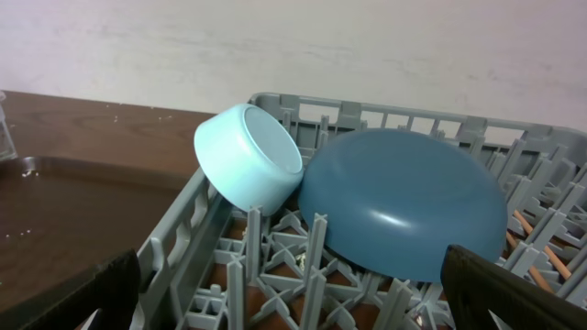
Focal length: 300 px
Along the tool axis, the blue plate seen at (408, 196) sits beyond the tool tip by 13.8 centimeters.
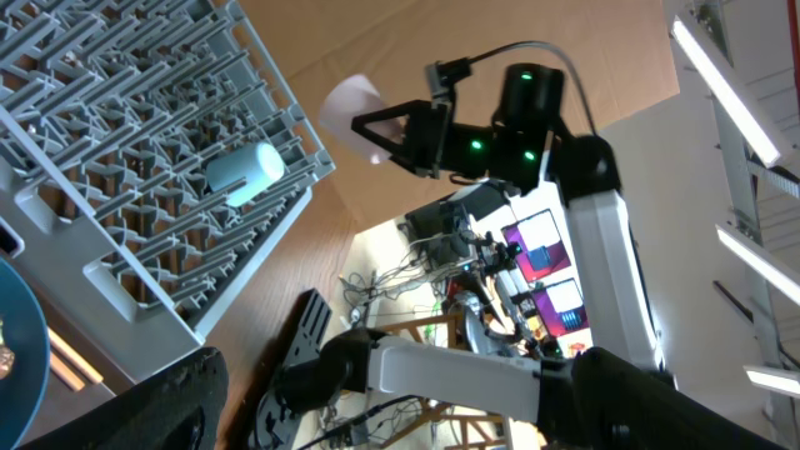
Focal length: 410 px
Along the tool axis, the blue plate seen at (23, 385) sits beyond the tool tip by 13.2 centimeters.
